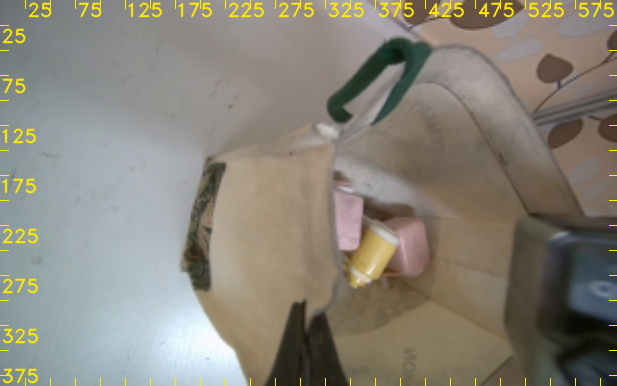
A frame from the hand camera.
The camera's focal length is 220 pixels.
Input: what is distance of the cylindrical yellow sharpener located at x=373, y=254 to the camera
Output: Estimated at 277mm.
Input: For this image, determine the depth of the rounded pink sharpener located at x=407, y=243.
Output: It's 311mm away.
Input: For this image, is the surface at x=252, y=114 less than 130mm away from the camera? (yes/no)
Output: No
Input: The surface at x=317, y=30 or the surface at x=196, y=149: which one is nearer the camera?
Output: The surface at x=196, y=149 is closer to the camera.
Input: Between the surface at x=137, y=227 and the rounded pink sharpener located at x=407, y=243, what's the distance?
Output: My estimate is 341mm.
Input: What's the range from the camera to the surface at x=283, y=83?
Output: It's about 317mm away.
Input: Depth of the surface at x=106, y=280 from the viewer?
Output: I'd say 223mm.
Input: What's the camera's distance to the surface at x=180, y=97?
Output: 261mm from the camera.
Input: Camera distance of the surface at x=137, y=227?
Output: Maybe 237mm.
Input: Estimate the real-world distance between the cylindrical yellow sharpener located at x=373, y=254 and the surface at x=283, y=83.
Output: It's about 258mm.
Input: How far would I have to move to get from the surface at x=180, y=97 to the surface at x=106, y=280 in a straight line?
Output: Looks like 204mm.
